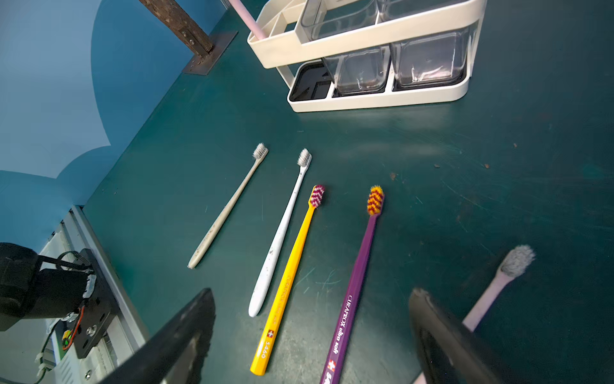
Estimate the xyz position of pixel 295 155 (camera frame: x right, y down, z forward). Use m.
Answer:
(-0.017, -0.032, 0.302)

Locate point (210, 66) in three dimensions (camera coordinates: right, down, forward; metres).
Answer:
(-0.248, -0.270, 0.551)

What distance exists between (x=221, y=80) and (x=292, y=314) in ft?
1.584

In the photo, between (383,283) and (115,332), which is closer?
(383,283)

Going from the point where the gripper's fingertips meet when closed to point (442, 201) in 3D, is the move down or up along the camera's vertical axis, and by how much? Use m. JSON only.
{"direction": "up", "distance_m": 0.032}

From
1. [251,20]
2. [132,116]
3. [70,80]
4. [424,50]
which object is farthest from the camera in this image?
[132,116]

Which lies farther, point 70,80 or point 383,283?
point 70,80

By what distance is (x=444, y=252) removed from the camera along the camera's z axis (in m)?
0.183

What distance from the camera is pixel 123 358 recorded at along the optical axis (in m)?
0.277

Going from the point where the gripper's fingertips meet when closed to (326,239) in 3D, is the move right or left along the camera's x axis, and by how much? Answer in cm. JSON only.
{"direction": "right", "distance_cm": 2.0}

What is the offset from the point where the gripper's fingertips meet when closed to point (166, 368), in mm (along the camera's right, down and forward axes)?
(-44, 3, -29)

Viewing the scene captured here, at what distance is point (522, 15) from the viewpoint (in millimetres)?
245

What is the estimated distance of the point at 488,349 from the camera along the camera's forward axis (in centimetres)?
6.4

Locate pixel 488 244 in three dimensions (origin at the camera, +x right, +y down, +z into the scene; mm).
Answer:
(146, 49, 172)

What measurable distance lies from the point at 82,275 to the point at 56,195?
0.307 m

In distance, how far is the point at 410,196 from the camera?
213 millimetres

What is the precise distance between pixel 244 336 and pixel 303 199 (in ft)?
0.490

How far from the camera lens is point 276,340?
0.209 m

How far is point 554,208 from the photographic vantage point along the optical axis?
165mm

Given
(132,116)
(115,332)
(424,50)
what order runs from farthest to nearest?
(132,116) > (115,332) > (424,50)

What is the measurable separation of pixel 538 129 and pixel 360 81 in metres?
0.178

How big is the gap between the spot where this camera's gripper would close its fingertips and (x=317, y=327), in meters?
0.129

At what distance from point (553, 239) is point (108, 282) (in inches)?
21.96

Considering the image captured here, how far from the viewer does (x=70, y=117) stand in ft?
1.636

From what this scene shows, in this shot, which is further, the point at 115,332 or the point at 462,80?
the point at 115,332

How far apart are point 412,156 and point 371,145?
4.6 centimetres

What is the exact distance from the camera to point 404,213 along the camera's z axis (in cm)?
20.9
